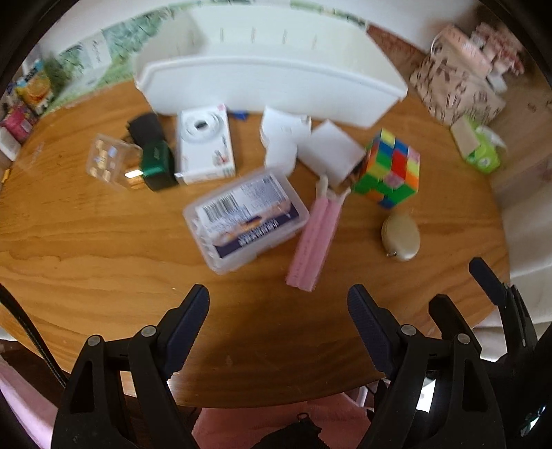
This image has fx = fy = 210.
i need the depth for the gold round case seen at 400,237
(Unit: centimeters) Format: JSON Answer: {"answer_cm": 19.5}
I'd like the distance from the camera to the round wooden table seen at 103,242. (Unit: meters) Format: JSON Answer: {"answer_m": 0.164}
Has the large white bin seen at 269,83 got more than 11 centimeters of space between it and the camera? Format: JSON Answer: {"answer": true}
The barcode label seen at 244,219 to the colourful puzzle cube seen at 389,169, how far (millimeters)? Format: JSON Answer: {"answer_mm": 138}
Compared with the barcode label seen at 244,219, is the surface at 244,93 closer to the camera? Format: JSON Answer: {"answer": false}
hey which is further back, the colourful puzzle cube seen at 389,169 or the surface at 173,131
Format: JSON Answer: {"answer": "surface at 173,131"}
